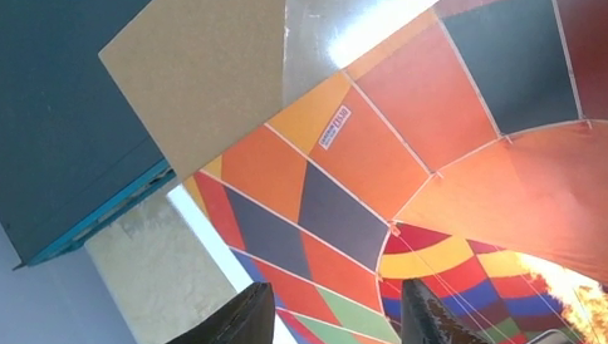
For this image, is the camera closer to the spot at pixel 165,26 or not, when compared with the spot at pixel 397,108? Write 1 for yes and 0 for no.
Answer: 0
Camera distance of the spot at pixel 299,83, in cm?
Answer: Depth: 26.6 cm.
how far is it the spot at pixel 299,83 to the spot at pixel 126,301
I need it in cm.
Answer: Roughly 27.3 cm.
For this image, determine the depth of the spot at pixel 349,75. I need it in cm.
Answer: Looks like 25.2 cm.
